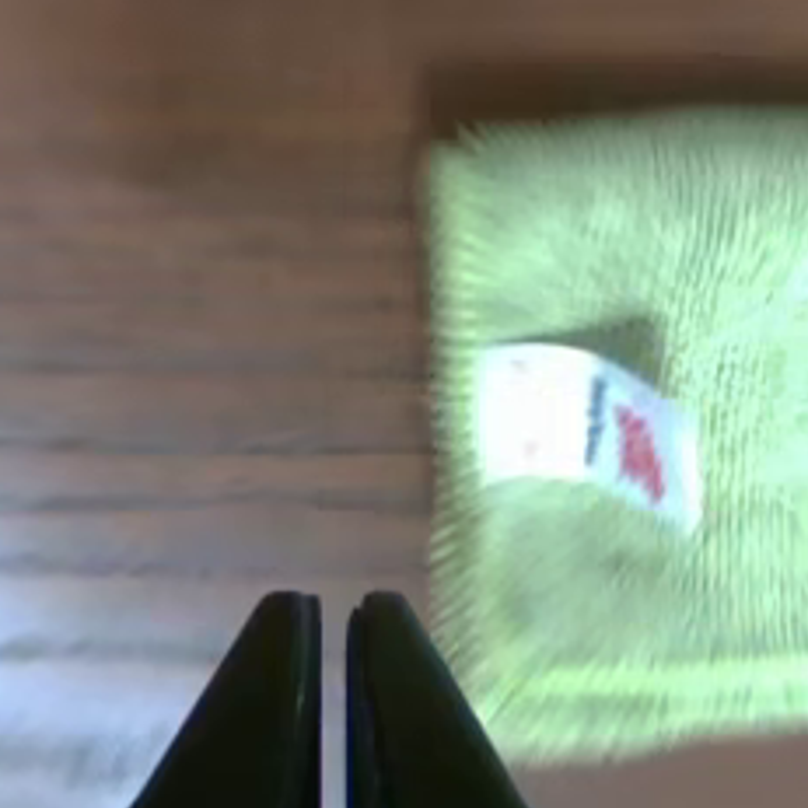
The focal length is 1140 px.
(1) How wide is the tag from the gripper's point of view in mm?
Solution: 20 millimeters.
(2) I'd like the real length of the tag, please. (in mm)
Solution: 40 millimeters.
